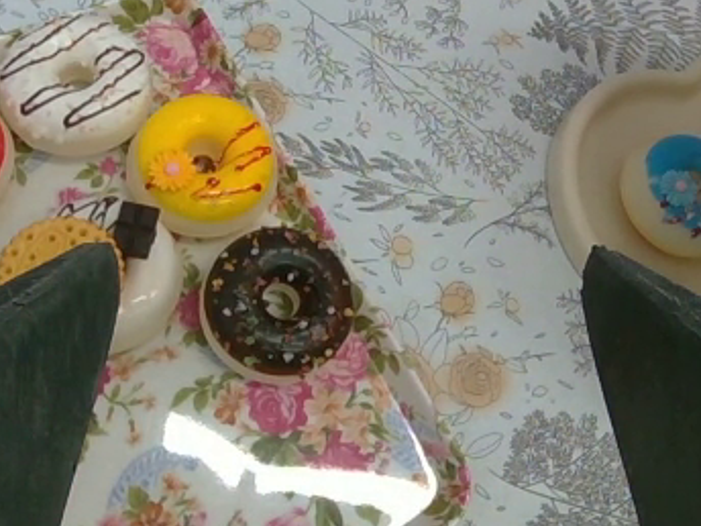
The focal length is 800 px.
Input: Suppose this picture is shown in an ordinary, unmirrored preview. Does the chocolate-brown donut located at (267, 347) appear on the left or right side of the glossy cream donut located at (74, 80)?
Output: Right
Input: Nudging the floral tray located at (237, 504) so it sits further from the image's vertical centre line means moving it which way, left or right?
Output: Left
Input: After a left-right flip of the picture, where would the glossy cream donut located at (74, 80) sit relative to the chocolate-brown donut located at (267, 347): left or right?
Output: Right
